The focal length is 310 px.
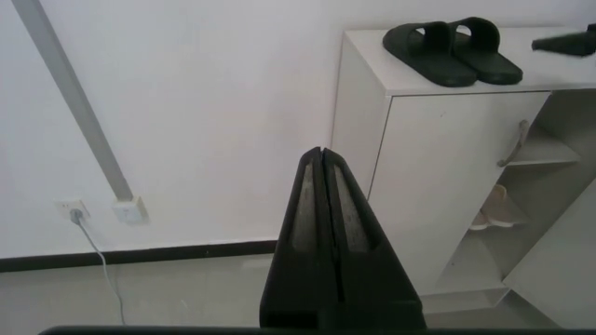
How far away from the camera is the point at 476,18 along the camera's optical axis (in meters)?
0.50

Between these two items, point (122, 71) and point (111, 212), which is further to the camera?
point (111, 212)

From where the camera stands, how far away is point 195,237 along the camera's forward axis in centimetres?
101.2

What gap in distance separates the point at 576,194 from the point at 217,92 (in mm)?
851

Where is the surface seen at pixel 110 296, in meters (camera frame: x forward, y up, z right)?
(0.975, -0.404, -0.595)

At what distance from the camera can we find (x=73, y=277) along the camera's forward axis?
3.299 feet

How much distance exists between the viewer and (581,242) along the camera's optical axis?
688mm

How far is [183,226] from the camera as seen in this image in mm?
973

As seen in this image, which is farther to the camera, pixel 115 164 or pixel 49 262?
pixel 49 262

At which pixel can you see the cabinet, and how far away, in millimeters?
(438, 186), 559 millimeters

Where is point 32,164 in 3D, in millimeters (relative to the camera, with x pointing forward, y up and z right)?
(766, 19, -667)

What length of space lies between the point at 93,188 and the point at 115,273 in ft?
1.16

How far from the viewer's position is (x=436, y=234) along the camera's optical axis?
670 mm

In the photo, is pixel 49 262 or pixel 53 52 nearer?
pixel 53 52

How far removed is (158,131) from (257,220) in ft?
1.36

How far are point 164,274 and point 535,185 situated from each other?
1.15m

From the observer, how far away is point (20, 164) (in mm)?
763

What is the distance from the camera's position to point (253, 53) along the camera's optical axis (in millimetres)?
660
